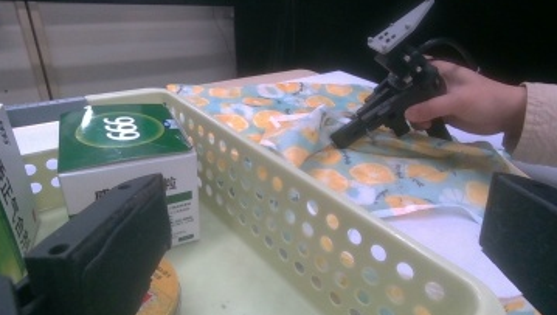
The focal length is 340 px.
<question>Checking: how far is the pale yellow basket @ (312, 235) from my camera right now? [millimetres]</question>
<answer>197 millimetres.</answer>
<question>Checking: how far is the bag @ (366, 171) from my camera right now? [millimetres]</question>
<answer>366 millimetres.</answer>
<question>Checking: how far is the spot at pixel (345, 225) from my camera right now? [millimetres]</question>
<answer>177 millimetres.</answer>
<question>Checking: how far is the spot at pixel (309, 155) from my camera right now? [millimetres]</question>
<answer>380 millimetres.</answer>
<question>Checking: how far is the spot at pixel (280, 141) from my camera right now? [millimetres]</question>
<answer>381 millimetres.</answer>
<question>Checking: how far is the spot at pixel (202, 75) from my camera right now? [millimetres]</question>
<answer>1797 millimetres.</answer>
